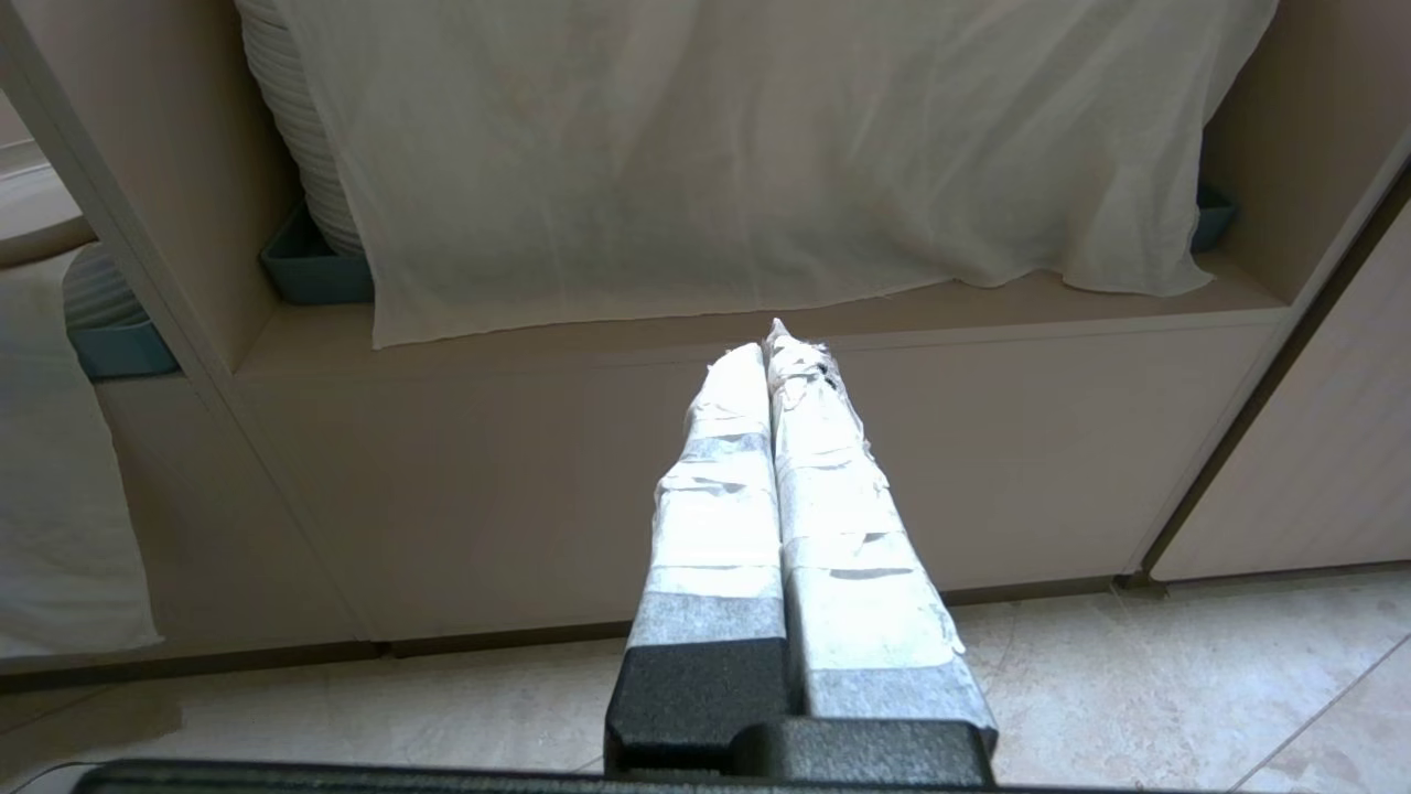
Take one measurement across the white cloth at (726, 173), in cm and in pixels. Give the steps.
Real size ≈ 64.4 cm
Edge pixels: (341, 173), (1196, 173)
Apparent size = 1196 - 341 = 855 px
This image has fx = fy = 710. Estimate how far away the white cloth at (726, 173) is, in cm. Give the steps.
Depth = focal length * real size / apparent size = 710 * 64.4 / 855 = 53.5 cm
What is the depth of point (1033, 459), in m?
0.65
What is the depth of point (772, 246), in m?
0.56
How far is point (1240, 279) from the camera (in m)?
0.58
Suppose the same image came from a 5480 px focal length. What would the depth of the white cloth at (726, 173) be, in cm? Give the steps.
Depth = focal length * real size / apparent size = 5480 * 64.4 / 855 = 412.8 cm
